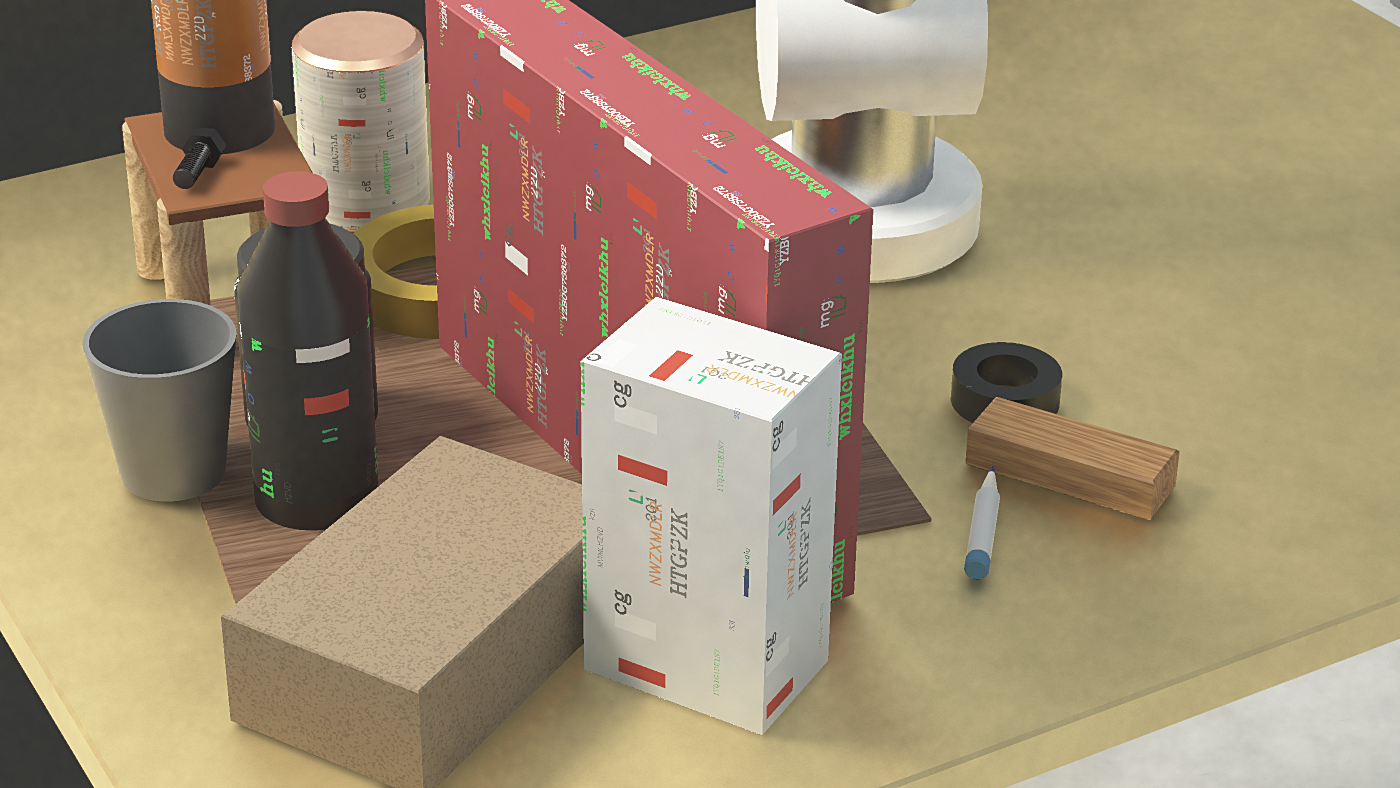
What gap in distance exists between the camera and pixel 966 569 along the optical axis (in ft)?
4.585

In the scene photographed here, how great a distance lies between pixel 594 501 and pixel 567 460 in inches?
7.72

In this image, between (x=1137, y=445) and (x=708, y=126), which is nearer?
(x=708, y=126)

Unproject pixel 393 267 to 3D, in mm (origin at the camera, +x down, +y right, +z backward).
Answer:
(-71, -173, -1647)

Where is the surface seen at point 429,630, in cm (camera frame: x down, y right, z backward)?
(10.2, -11.7, -126.0)

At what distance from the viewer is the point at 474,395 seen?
60.26 inches

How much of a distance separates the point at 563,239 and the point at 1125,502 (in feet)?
1.008

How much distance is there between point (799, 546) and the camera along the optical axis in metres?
1.274

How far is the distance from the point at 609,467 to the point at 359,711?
0.150 m

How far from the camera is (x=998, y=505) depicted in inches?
56.75

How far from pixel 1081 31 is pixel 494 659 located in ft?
2.662

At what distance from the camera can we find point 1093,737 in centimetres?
132.6

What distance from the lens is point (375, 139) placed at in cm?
164.3

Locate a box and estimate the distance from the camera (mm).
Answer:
(708,511), 1251 mm

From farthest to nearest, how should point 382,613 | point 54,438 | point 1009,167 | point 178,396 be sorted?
point 1009,167 → point 54,438 → point 178,396 → point 382,613

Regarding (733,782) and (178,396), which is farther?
(178,396)

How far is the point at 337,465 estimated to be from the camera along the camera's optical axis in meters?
1.409

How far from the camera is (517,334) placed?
1.484 meters
